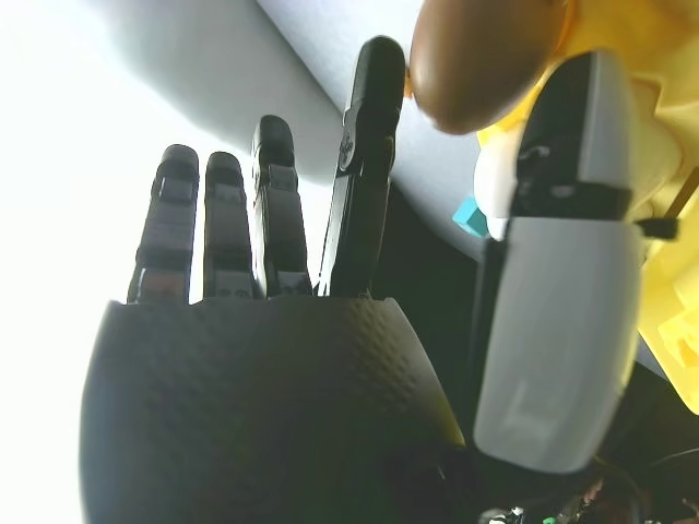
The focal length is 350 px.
The z-distance from the camera to the spot at pixel (x=144, y=158) is 32.4 cm.
Of the spot at pixel (x=339, y=108) and the spot at pixel (x=105, y=76), the one sitting further away is the spot at pixel (x=339, y=108).
The spot at pixel (x=119, y=51) lies at roughly 26.6 cm from the camera.
A string stretched from the spot at pixel (x=446, y=273) to the spot at pixel (x=2, y=149) would measure 68.7 cm.
The Euclidean distance from the spot at pixel (x=119, y=51) to the spot at pixel (x=339, y=108) measures 23.9 cm.
Comparing the spot at pixel (x=315, y=180) with the spot at pixel (x=446, y=273), the object at greater depth is the spot at pixel (x=446, y=273).
